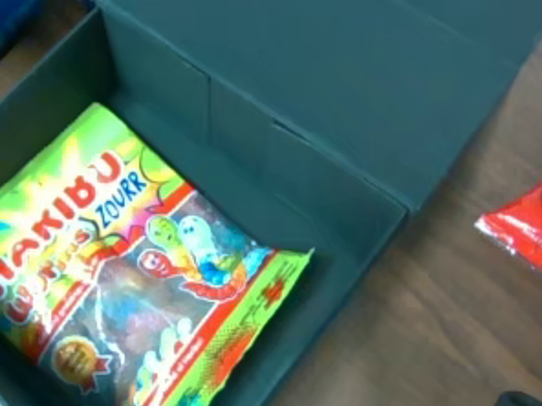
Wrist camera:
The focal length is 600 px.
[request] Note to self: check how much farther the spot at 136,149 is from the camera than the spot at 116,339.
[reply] Around 49 mm, I think.
